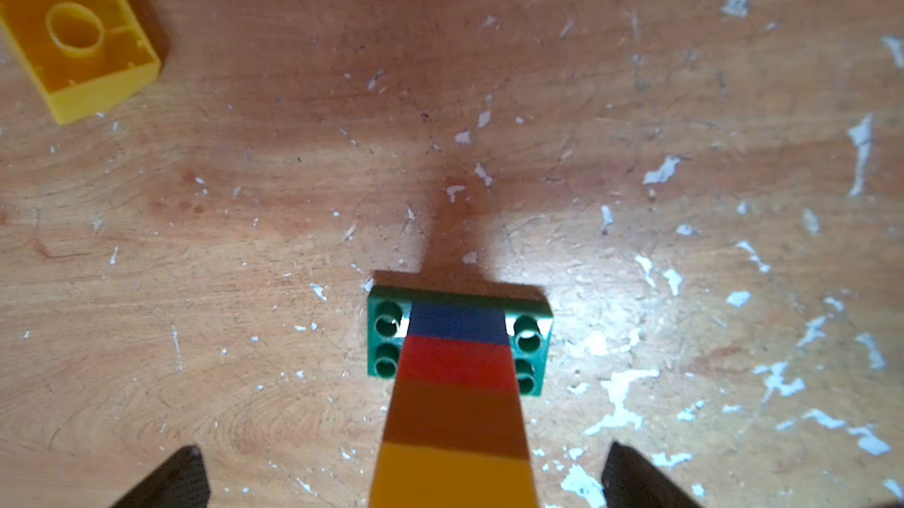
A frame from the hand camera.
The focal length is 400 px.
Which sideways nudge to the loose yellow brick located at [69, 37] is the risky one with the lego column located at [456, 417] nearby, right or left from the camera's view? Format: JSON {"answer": "right"}
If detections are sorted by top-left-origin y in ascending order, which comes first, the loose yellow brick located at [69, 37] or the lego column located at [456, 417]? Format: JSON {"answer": "the loose yellow brick"}
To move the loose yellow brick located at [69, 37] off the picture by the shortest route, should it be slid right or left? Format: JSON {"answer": "left"}
